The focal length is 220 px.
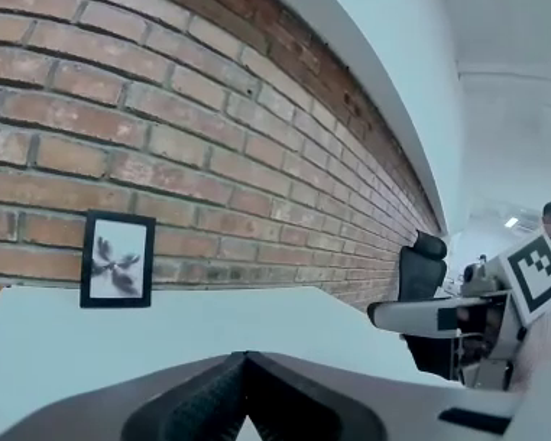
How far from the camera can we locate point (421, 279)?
138.6cm

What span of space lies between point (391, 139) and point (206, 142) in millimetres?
903

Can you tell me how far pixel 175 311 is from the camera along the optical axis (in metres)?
0.33

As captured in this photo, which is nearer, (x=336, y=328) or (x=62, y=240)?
(x=62, y=240)

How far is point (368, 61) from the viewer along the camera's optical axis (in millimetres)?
525

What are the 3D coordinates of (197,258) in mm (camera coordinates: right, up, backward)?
(-158, -76, -418)

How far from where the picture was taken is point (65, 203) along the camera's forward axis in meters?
0.24

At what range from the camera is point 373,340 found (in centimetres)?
44.7

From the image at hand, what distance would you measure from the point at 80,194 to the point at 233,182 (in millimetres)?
284

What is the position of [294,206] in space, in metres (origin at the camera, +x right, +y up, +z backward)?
(0.051, 0.039, -0.588)

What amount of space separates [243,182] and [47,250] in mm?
387

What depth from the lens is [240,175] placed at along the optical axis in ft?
1.49

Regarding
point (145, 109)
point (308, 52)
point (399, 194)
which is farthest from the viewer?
point (399, 194)

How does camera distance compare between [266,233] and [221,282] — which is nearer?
[221,282]

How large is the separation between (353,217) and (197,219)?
62.4 cm

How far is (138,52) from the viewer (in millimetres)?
267

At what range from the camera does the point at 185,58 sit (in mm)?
323

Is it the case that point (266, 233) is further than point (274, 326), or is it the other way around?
point (266, 233)

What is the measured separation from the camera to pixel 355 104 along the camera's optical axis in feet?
2.30

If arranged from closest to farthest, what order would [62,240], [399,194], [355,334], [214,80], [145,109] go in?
1. [62,240]
2. [145,109]
3. [214,80]
4. [355,334]
5. [399,194]

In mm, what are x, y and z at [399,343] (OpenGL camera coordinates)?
(314, -290, -462)

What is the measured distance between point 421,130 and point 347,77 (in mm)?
428

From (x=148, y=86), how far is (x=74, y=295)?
1.197 ft
